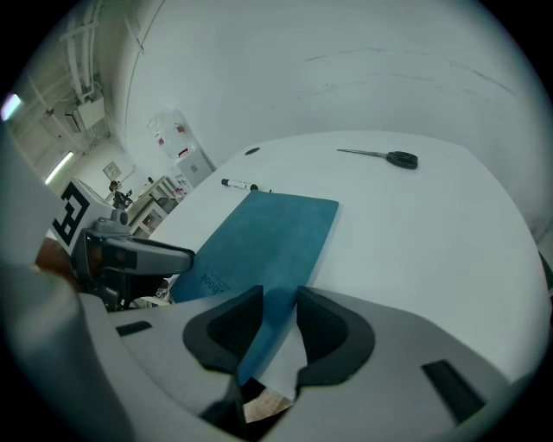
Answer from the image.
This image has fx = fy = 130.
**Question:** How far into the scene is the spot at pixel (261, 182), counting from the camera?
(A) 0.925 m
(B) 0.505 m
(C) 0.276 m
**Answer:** (C) 0.276 m

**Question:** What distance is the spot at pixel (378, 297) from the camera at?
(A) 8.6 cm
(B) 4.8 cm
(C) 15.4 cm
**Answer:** (A) 8.6 cm

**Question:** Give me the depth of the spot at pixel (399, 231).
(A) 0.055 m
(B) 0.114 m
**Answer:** (B) 0.114 m

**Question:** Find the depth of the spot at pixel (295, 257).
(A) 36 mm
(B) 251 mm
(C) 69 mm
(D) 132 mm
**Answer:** (D) 132 mm

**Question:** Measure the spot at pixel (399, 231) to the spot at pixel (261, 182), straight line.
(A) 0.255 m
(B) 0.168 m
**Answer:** (A) 0.255 m

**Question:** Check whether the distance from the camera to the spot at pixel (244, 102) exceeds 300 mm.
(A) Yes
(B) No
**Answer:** (A) Yes

